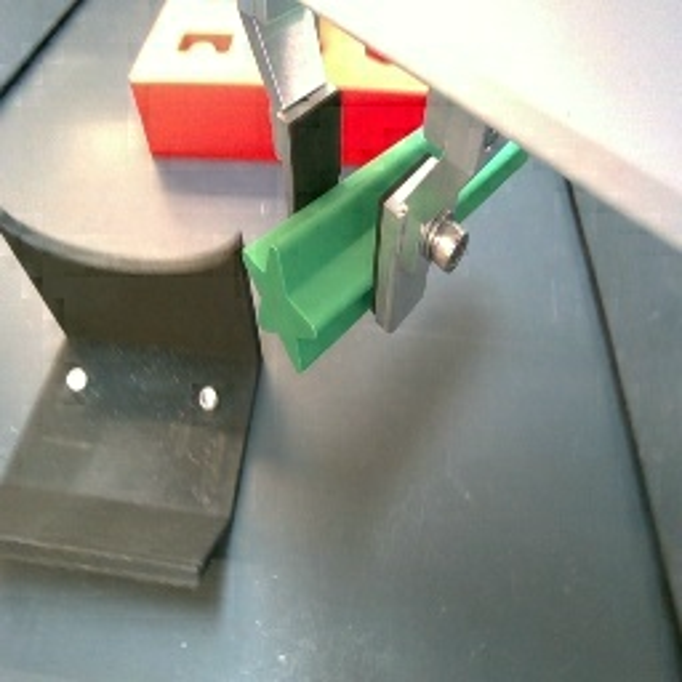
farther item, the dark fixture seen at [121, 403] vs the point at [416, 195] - The dark fixture seen at [121, 403].
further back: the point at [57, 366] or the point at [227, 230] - The point at [227, 230].
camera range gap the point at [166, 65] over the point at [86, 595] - 12 centimetres.
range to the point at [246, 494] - 21 centimetres.
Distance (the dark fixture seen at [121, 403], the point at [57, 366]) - 5 centimetres.
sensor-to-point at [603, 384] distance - 24 centimetres.
